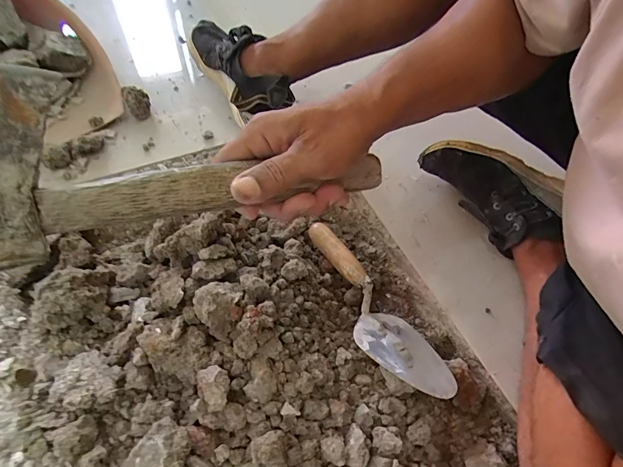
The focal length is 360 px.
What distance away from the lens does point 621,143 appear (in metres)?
0.21

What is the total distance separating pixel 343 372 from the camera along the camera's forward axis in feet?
1.45

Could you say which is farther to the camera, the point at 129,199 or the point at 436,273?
the point at 436,273

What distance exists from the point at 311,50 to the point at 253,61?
0.10 meters

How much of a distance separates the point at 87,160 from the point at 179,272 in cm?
30.1

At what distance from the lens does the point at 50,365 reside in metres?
0.42

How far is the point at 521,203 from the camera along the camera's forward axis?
503mm

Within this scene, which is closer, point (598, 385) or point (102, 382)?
point (598, 385)

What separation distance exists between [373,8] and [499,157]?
0.27m

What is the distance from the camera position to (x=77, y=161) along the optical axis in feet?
1.94

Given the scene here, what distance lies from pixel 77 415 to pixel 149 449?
100 mm

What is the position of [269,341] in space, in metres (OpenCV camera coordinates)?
(-0.048, 0.123, 0.411)

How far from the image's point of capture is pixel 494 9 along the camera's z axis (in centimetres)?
31.9

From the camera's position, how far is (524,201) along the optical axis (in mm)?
503

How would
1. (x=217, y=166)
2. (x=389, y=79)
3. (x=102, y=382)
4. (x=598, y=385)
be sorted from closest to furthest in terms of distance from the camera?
(x=217, y=166) → (x=389, y=79) → (x=598, y=385) → (x=102, y=382)

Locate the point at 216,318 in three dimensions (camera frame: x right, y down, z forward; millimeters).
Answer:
(-105, 94, 398)

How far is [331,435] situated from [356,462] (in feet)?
0.12

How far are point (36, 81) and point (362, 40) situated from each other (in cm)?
44.7

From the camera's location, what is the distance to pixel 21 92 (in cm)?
20.3

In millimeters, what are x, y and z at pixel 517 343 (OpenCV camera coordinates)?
(262, 140, 462)

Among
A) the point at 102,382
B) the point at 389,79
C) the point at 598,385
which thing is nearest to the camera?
the point at 389,79

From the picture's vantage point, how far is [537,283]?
0.46 metres

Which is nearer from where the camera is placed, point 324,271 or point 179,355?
point 179,355
